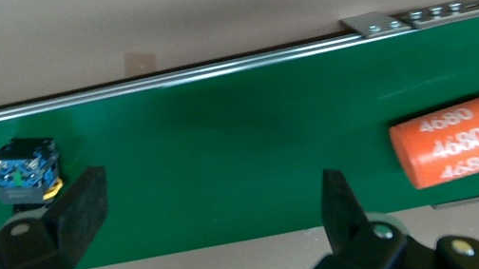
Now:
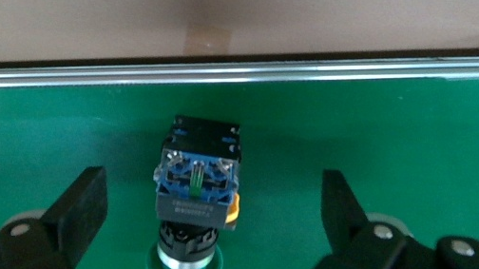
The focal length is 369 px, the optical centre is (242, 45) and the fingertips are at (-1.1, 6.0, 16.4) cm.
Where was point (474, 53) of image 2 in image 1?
[321, 38]
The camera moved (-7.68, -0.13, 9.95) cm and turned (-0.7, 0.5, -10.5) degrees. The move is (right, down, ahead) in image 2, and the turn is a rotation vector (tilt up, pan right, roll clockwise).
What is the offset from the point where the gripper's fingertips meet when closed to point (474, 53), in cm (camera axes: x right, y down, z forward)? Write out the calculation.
Match in image 1: (321, 38)
Lens distortion: small
Without the rotation = (321, 38) rotated by (0.7, -0.5, 10.5) degrees = (318, 48)
Disparity in x = 318 - 474 = -156 px
Pixels from centre = 318 - 242 = 76 px
Depth = (focal length * move right - pixels from centre * move ahead) / disparity = (369 * (-7.68) - 76 * 9.95) / (-156) = (-2833.92 - 756.2) / (-156) = -3590.12 / (-156) = 23.0 cm
Right of the camera ~ 14.7 cm
Down from the camera ~ 0.5 cm
Offset = (right, down, depth) - fingertips = (14.7, 0.5, 23.0) - (-1.1, 6.0, 16.4) = (15.8, -5.5, 6.6) cm
If I closed now, would that point be between the fingertips? no
